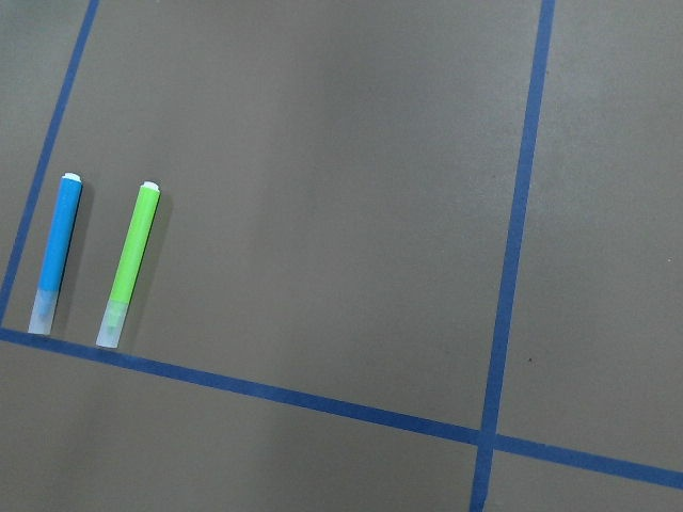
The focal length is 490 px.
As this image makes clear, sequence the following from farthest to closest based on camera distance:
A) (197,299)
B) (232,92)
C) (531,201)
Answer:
1. (232,92)
2. (197,299)
3. (531,201)

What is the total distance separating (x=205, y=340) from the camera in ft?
1.225

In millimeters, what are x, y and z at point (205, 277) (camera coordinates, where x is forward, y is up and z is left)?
(384, -18, 106)

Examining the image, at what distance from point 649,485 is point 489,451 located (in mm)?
98

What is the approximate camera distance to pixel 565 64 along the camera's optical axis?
1.227 feet

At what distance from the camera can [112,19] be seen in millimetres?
452

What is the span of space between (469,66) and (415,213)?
0.127 meters

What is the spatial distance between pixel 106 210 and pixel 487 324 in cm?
31.7

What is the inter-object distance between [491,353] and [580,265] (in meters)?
0.087

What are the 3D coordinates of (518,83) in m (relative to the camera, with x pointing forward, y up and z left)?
(0.377, 0.131, -0.135)

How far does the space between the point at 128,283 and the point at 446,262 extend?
0.799ft

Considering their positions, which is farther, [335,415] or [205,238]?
[205,238]

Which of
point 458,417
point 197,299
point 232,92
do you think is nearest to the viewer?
point 458,417

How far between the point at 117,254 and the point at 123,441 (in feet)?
0.475

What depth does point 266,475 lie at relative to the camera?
0.346 meters

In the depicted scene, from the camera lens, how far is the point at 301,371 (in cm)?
35.7

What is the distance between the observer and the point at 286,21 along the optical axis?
42.2 centimetres

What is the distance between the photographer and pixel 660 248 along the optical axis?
0.336 meters

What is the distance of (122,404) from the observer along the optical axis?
0.373 m

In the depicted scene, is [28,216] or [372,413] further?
[28,216]

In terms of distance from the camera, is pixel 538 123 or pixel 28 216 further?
pixel 28 216

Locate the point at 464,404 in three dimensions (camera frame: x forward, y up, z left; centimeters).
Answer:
(33.5, -10.2, -8.4)

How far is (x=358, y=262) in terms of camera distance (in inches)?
14.45
